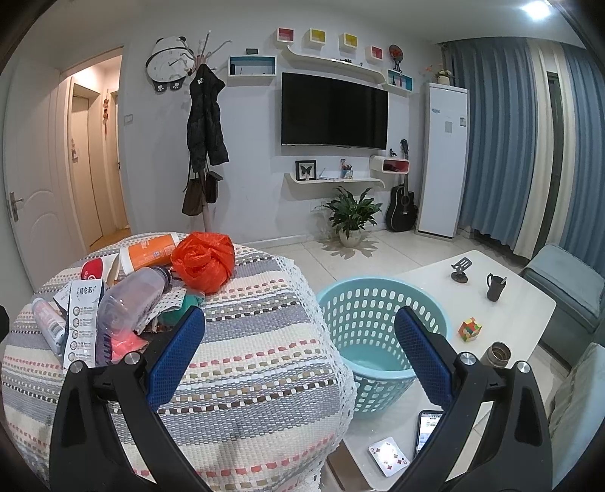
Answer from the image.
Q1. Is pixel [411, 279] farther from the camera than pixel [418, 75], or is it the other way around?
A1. pixel [418, 75]

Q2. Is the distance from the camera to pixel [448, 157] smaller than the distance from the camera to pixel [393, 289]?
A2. no

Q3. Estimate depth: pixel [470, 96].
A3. roughly 1.74 metres

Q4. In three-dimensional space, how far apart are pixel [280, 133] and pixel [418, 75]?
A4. roughly 1.89 metres

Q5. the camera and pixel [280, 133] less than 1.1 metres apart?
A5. no

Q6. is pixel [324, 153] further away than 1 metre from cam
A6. yes

